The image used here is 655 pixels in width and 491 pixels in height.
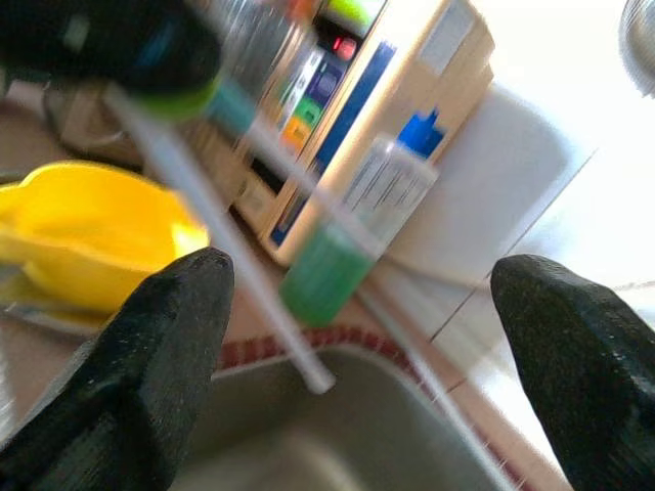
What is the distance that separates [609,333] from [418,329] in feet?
1.405

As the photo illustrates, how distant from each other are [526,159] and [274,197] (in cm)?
26.8

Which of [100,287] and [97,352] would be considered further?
[100,287]

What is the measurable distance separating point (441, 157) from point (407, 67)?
0.187 metres

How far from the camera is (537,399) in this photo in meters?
0.080

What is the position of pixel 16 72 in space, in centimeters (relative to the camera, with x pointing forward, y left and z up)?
(7.5, 5.7, 3.1)

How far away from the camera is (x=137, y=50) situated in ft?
0.272

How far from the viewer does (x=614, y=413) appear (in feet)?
0.200

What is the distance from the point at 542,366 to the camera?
0.079 metres

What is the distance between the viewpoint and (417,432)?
0.385 m

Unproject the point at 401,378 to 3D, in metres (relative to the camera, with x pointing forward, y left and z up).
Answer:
(0.397, -0.074, -0.134)

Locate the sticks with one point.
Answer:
[220, 231]

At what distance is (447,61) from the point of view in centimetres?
34.0

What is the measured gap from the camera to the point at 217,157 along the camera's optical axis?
395 mm

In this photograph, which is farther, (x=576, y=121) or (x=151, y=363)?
(x=576, y=121)

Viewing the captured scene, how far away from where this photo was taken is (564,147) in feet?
1.351

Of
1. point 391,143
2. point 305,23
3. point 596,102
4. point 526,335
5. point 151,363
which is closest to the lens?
point 151,363

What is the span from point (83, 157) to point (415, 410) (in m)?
0.393
